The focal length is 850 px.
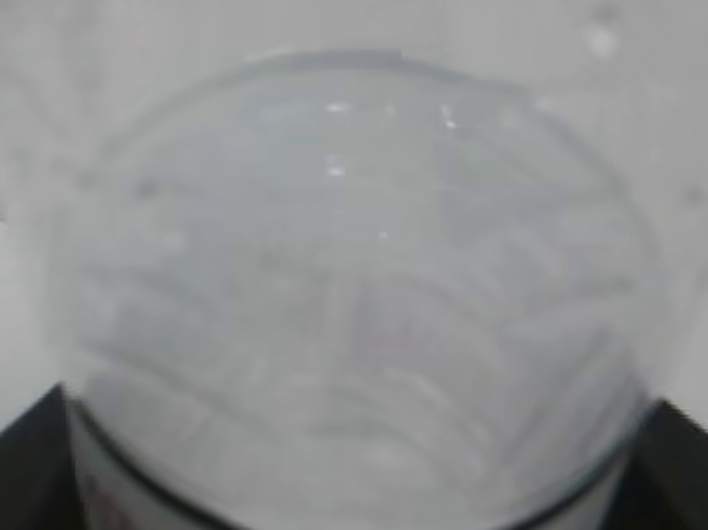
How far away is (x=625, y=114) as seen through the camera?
13.35 inches

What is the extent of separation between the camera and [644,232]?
0.35 metres

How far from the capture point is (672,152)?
13.48 inches

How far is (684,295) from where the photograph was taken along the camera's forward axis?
0.36m

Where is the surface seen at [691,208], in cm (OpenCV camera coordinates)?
(13.8, -2.3, 35.1)

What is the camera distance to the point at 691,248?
1.176 ft

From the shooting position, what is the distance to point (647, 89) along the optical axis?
1.095ft

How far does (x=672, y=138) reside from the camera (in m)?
0.34

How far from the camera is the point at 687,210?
352 mm

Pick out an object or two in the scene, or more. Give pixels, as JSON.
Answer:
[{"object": "bottle", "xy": [365, 312]}]

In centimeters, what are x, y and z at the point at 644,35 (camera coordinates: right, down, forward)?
(11.3, -8.9, 32.7)
